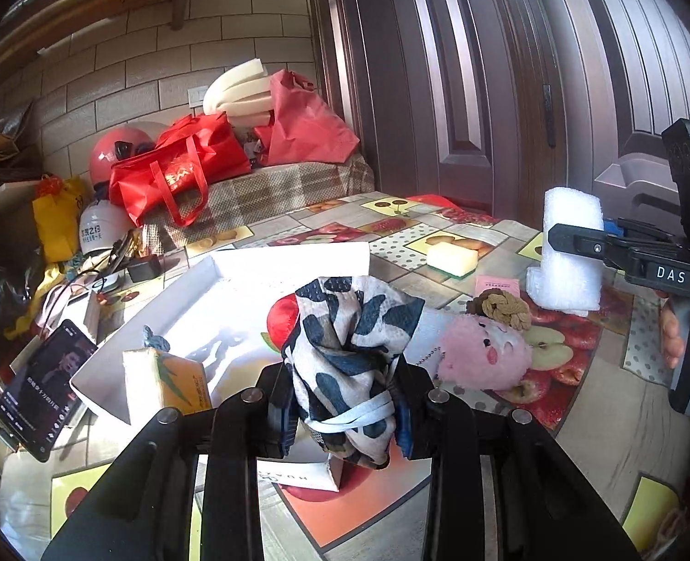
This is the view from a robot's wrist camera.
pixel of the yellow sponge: 452,258
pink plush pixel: 484,352
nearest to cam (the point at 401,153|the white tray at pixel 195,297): The white tray at pixel 195,297.
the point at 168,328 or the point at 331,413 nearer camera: The point at 331,413.
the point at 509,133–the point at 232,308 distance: 804 millimetres.
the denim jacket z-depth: Can't see any denim jacket.
